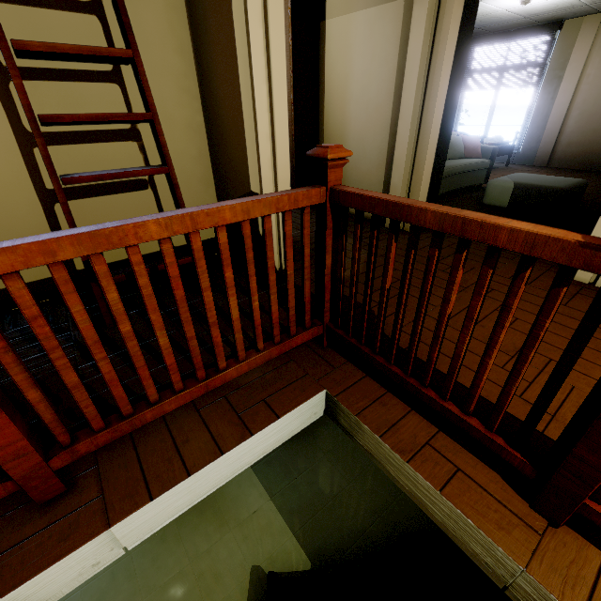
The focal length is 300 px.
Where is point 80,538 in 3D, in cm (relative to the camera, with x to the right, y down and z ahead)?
(-75, 81, 102)

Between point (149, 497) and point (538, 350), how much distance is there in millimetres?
2111

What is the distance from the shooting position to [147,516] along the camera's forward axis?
1.13m

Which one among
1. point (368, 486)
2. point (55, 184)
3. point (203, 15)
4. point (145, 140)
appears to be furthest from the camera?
point (368, 486)

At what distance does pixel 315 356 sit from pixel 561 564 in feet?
3.95

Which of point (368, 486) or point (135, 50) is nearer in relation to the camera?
point (135, 50)

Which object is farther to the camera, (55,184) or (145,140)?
(145,140)

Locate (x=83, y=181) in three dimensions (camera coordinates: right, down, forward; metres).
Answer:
(-1.25, -0.68, 1.72)

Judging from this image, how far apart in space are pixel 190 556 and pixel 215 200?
12.8 feet

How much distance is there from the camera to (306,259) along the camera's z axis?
148cm

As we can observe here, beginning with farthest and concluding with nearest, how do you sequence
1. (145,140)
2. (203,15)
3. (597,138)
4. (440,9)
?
1. (597,138)
2. (440,9)
3. (145,140)
4. (203,15)

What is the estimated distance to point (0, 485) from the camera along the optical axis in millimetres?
1010

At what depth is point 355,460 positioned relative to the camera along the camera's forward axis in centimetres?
429

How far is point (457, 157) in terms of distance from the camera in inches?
209

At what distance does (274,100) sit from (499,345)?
2078 millimetres

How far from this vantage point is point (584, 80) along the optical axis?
643 centimetres

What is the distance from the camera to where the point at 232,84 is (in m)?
2.04

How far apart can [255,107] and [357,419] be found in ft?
6.73

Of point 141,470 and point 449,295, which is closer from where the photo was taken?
point 449,295

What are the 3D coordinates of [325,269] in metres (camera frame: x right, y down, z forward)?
(0.13, -0.16, 1.55)

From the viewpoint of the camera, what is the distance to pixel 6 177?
77.7 inches

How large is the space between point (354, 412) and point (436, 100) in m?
3.01

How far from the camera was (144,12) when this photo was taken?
2057 mm
